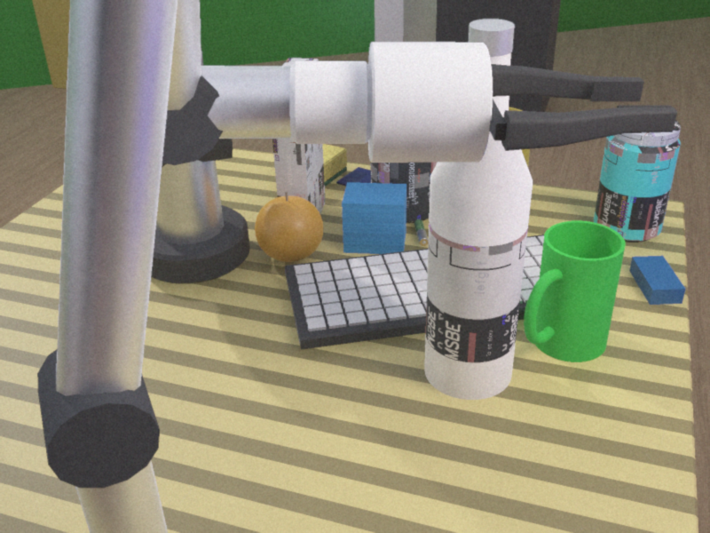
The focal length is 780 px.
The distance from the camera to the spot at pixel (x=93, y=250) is 331 mm.
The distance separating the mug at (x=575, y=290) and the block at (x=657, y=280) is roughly 161 mm.
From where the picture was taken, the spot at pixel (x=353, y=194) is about 841 mm away.
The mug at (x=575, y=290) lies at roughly 652 mm from the camera.
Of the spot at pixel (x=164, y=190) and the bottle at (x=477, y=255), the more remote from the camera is the spot at pixel (x=164, y=190).
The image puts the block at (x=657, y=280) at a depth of 767 mm.
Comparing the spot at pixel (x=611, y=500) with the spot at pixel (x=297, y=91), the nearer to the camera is the spot at pixel (x=297, y=91).
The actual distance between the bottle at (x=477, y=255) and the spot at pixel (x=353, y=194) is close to 287 mm.
